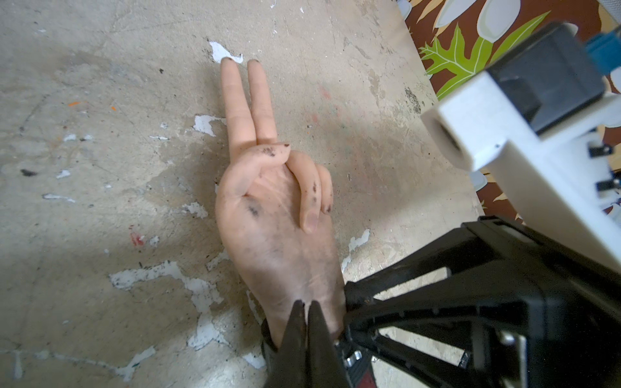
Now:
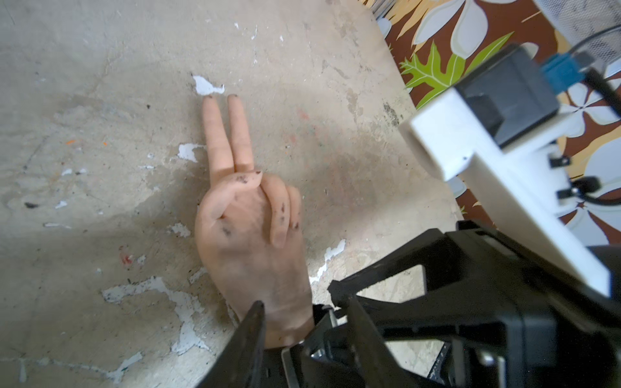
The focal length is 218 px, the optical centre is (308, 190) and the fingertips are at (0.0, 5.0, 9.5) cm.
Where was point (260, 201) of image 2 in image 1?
[286, 180]
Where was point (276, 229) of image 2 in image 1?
[308, 211]
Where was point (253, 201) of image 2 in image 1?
[278, 180]
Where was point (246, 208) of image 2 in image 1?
[272, 187]
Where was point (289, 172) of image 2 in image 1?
[311, 153]
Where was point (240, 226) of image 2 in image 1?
[267, 206]
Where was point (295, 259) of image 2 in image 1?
[327, 246]
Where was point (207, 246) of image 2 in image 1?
[231, 226]
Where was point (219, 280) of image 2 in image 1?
[244, 267]
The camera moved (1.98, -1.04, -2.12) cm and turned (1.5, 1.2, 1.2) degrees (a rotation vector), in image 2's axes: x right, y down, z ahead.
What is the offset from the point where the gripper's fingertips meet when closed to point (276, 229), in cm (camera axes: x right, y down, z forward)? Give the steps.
In image 1: (308, 211)
Lens distortion: small
Without the rotation = (308, 211) rotated by (-1.5, -1.2, -1.2) degrees = (304, 217)
Parallax in x = 304 - 276 = 28 px
Pixels from centre = 304 - 308 = -4 px
Depth = (focal length * move right - pixels from centre * move ahead) / parallax = (218 * 1.98 - (-4) * (-2.12)) / 28 = (431.64 - 8.48) / 28 = 423.16 / 28 = 15.1 cm
Right of the camera ~ -2.2 cm
Down from the camera ~ 2.5 cm
Offset = (right, down, depth) - fingertips = (-2.2, 2.5, 15.1) - (0.0, 5.0, 9.5) = (-2.2, -2.5, 5.6) cm
Between the fingers? no
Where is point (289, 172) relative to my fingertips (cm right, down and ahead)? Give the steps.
In image 1: (311, 153)
Lens distortion: small
Without the rotation = (311, 153) rotated by (-1.5, -1.2, -1.2) degrees = (306, 159)
Parallax in x = 306 - 289 = 17 px
Pixels from centre = 306 - 308 = -2 px
Depth = (focal length * move right - pixels from centre * move ahead) / parallax = (218 * 1.98 - (-2) * (-2.12)) / 17 = (431.64 - 4.24) / 17 = 427.4 / 17 = 25.1 cm
Right of the camera = (x - centre x) * depth / focal length = (289 - 308) * 25.1 / 218 = -2.2 cm
Down from the camera = (y - centre y) * depth / focal length = (172 - 190) * 25.1 / 218 = -2.1 cm
Offset = (right, down, depth) - fingertips = (-2.2, -2.1, 25.1) - (0.0, 5.0, 9.5) = (-2.2, -7.1, 15.6) cm
Between the fingers? no
